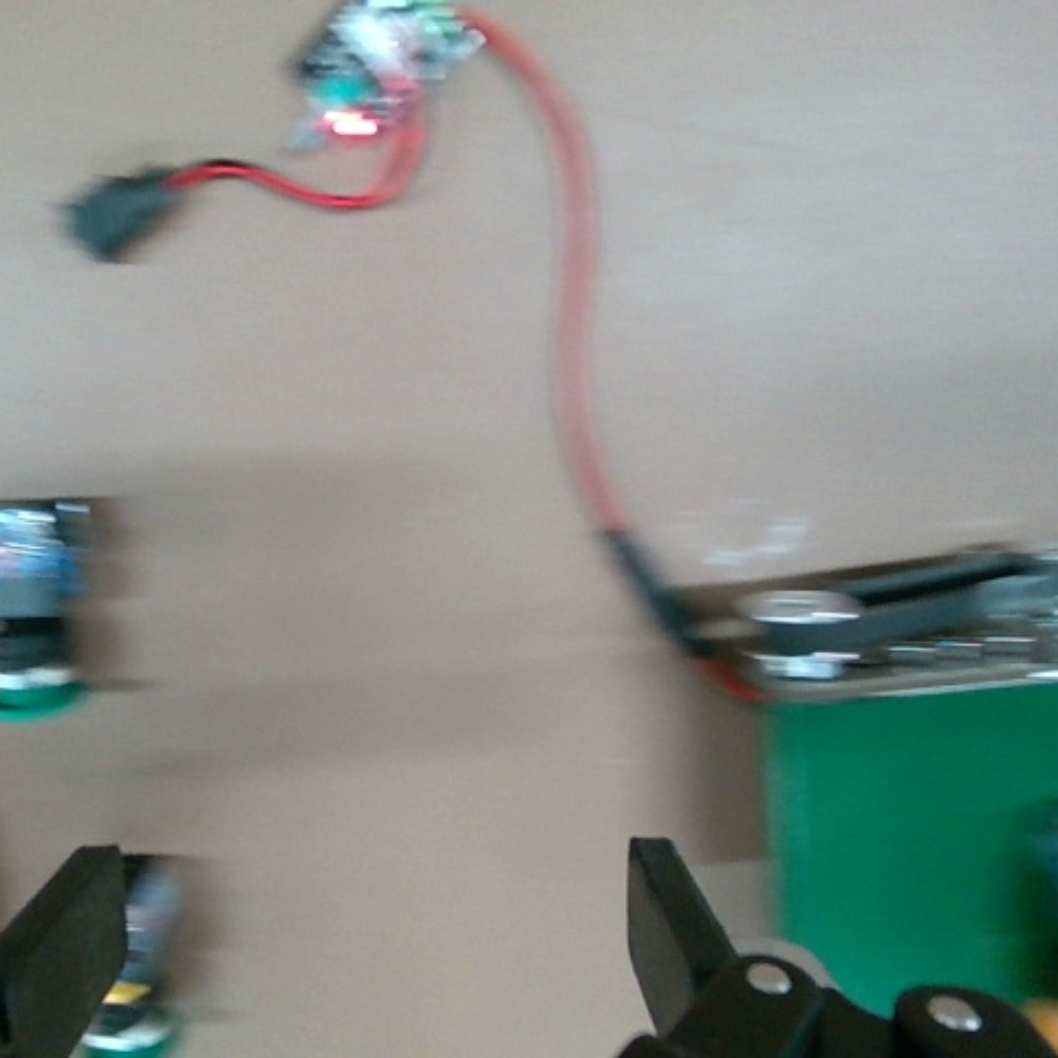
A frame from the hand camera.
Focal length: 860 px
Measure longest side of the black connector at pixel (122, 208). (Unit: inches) Approx. 1.4 inches
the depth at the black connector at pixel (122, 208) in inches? Approx. 11.2 inches
